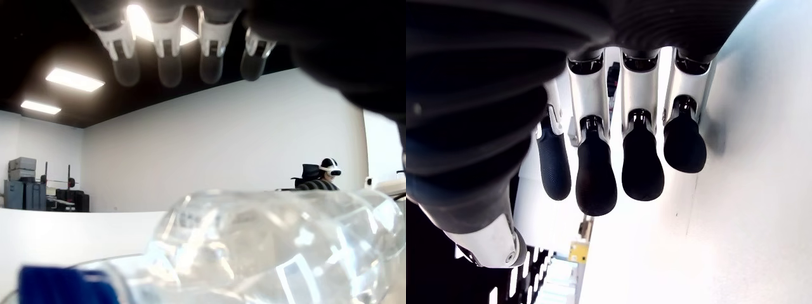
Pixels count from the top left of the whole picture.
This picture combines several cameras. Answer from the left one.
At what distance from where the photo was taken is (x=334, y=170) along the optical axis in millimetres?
2145
